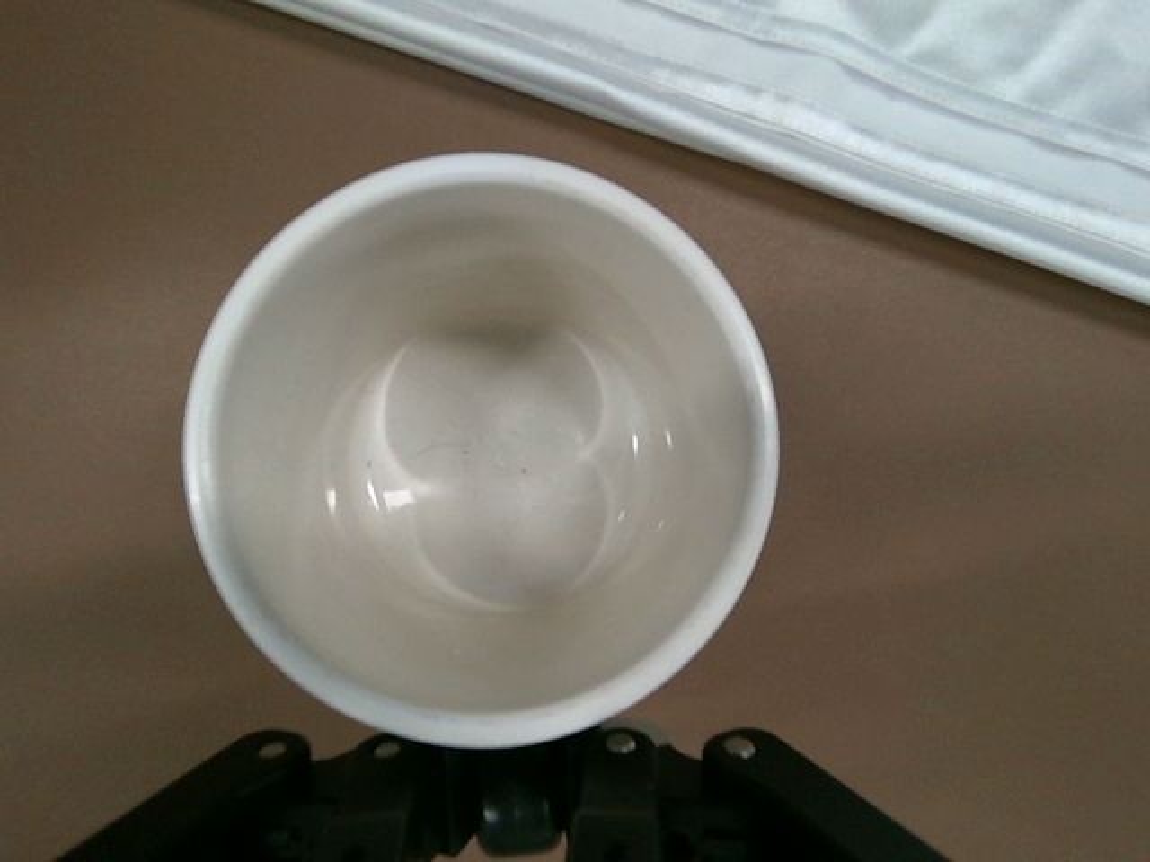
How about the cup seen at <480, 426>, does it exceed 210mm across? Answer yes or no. no
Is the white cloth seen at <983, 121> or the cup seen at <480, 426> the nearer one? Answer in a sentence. Of the white cloth seen at <983, 121> and the cup seen at <480, 426>, the lower depth value goes to the cup.
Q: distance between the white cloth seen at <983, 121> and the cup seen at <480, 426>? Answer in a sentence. The real-world distance between the white cloth seen at <983, 121> and the cup seen at <480, 426> is approximately 7.6in.
